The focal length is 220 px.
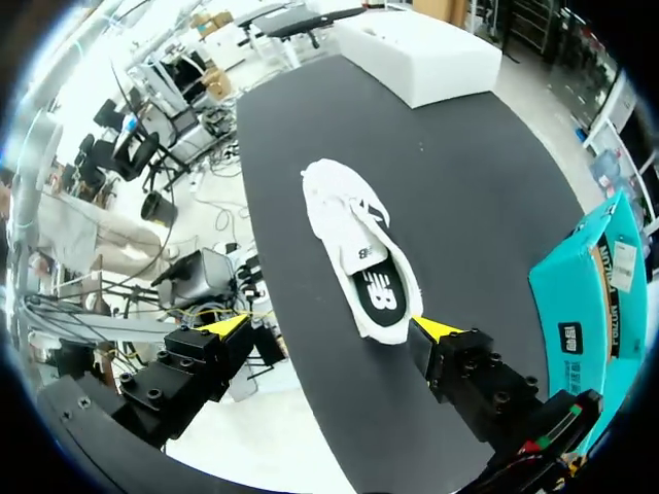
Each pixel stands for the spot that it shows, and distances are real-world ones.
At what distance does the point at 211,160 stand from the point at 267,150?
157.4 centimetres

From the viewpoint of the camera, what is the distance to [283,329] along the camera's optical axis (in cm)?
32.2

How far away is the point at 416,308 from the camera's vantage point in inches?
9.36

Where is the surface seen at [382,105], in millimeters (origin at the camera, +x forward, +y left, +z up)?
(412, -115, 311)

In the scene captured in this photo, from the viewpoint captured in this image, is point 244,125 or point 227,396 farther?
point 227,396

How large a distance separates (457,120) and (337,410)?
1.964ft

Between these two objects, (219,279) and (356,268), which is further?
(219,279)

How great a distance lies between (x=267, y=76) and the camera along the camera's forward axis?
6.332 feet

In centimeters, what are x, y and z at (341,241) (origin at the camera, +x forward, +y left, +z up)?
(26.0, -1.2, 0.2)

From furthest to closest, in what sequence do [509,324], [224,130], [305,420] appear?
1. [224,130]
2. [305,420]
3. [509,324]

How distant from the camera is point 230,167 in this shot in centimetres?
152.0

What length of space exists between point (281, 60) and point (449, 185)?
9.664 feet

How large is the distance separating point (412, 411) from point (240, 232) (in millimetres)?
1324

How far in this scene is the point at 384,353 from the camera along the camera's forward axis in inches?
10.99

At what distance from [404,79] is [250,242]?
46.22 inches

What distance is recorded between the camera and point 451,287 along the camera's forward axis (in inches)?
11.18

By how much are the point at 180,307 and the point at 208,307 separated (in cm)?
18.4

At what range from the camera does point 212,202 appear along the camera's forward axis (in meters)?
1.46

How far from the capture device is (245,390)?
78.9 cm

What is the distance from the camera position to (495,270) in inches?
10.71

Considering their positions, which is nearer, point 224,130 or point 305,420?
point 305,420

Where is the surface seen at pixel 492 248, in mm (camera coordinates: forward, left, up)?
(282, -261, -9)

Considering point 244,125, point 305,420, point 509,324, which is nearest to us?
point 509,324
